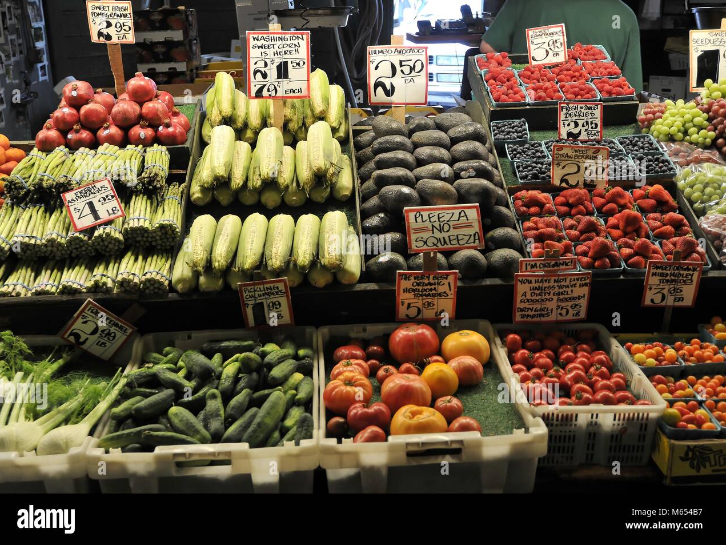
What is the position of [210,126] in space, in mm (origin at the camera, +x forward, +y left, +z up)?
(3297, 800, 767)

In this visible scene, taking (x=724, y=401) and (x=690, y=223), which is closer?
(x=724, y=401)

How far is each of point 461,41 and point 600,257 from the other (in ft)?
15.7

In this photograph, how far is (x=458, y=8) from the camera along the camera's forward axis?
7604mm

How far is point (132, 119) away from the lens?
3.22 m

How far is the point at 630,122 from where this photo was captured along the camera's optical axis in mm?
3909

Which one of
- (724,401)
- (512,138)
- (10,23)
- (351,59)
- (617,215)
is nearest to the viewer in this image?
(724,401)

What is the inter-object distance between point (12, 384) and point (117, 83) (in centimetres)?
194

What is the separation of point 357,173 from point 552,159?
3.13 ft

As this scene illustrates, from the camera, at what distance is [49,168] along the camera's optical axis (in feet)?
9.56

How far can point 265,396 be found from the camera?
213cm

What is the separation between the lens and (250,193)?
2947mm

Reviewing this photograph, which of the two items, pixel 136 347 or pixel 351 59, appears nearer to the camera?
pixel 136 347

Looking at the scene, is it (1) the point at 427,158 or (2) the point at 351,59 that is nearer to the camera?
(1) the point at 427,158

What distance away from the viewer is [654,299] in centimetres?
259

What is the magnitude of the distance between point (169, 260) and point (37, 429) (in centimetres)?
88

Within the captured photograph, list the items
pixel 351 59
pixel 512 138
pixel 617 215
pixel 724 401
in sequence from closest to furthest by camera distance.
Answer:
pixel 724 401 < pixel 617 215 < pixel 512 138 < pixel 351 59

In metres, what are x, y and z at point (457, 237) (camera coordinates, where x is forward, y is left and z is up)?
(2.50, -0.38, 0.14)

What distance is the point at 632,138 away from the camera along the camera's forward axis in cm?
352

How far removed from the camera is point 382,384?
7.58ft

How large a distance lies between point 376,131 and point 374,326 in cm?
122

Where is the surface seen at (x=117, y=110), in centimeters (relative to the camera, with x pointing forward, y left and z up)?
(321, 125, 83)

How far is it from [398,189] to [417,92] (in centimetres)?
68
